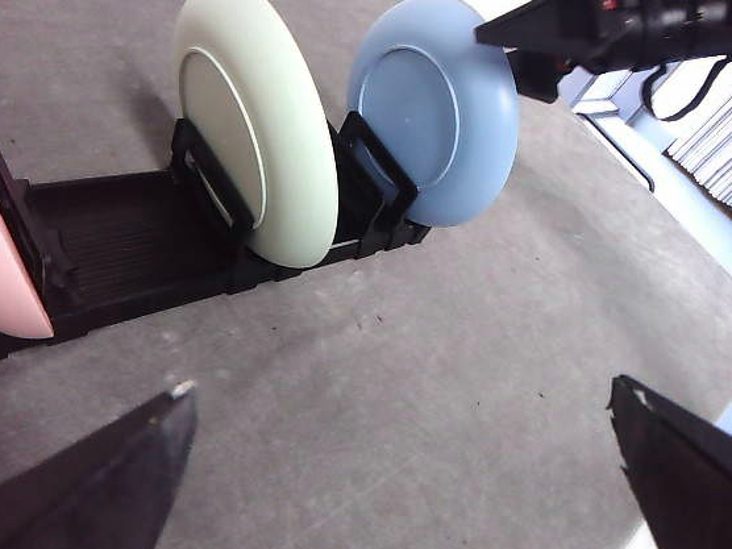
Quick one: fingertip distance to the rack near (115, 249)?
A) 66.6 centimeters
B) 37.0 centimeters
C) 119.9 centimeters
B)

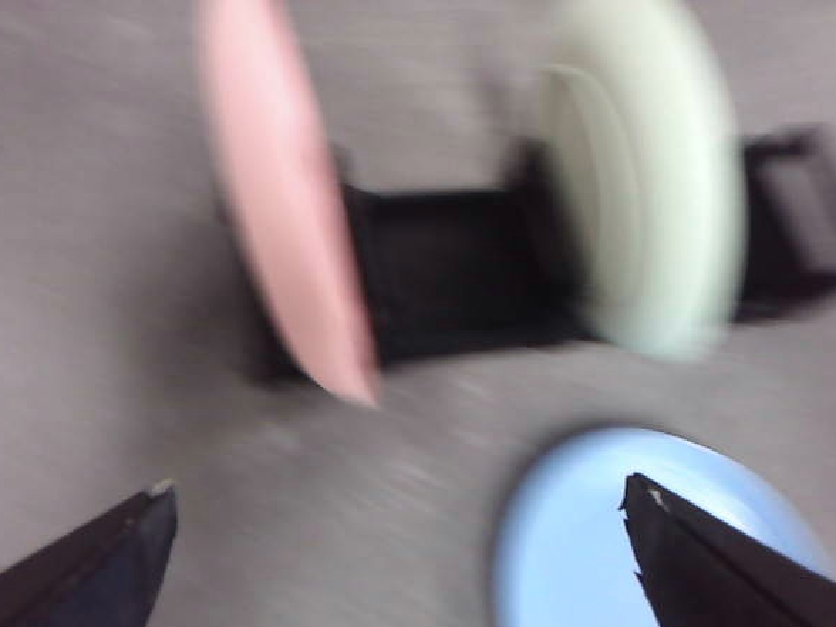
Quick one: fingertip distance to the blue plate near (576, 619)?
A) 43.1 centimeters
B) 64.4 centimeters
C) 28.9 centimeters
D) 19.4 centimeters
C)

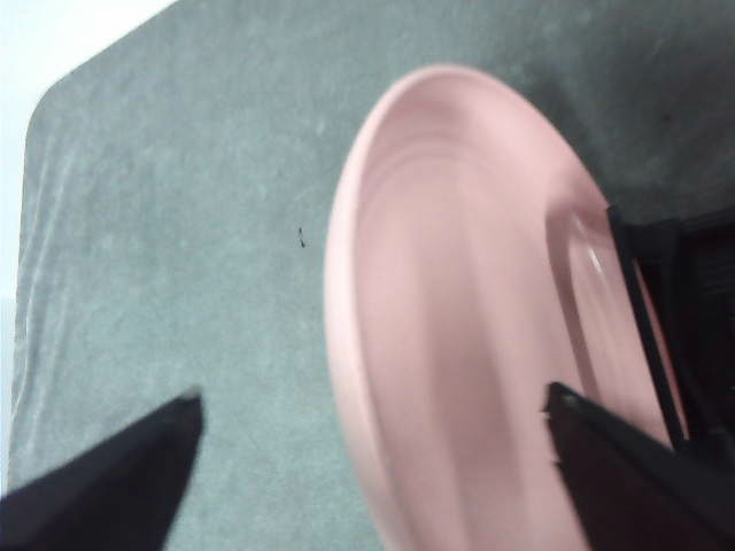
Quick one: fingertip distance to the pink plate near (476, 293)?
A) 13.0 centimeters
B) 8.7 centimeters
B)

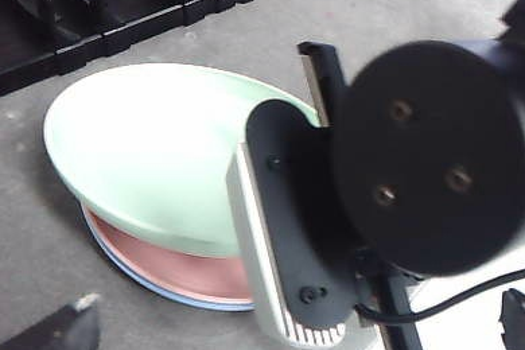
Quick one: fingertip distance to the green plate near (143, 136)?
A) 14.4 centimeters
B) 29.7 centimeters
B)

